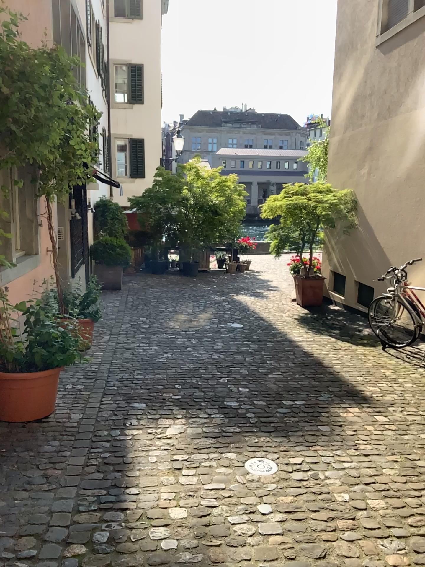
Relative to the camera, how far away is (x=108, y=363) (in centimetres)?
468

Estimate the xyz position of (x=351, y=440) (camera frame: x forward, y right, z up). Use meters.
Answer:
(3.13, 0.91, -1.05)

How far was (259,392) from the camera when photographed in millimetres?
4031

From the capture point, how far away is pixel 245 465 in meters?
2.74

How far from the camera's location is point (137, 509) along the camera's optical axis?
228 centimetres

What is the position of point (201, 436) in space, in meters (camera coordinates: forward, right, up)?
(3.12, -0.08, -1.01)

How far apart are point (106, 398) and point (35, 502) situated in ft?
4.68

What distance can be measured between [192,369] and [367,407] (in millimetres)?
1646

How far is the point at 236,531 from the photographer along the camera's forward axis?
7.03ft

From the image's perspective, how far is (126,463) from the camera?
2.73 m

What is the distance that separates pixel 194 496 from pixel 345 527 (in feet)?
2.42

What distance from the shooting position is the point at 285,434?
320 centimetres

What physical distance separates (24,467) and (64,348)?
98 cm

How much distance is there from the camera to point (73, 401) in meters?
3.68

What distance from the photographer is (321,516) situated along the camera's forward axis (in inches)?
90.2

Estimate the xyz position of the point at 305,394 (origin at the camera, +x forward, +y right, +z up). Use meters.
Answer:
(4.03, 0.78, -0.95)
